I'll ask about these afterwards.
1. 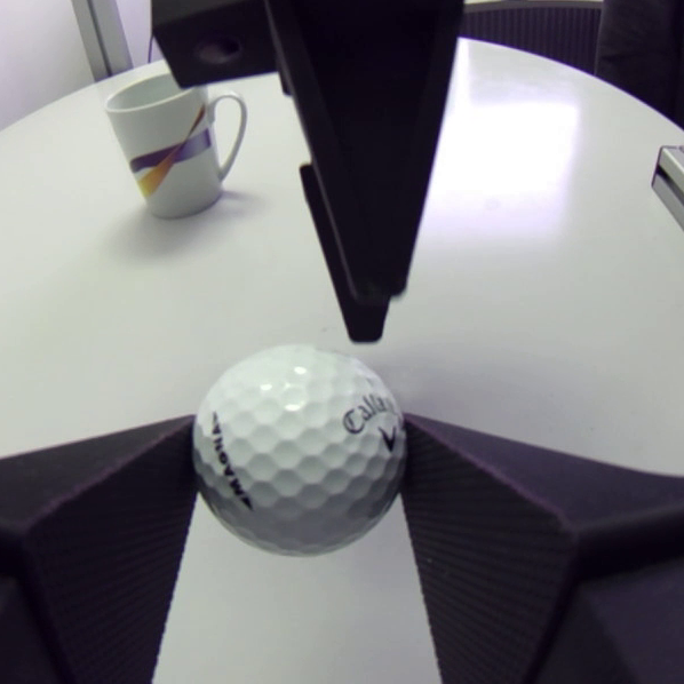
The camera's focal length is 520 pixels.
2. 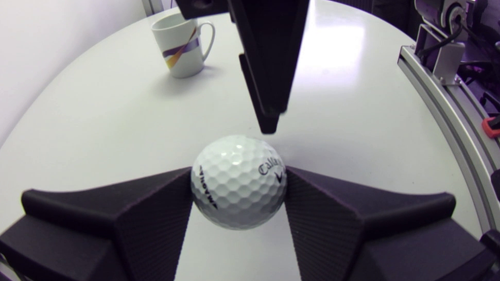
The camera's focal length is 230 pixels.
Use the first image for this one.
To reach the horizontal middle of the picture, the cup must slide right.
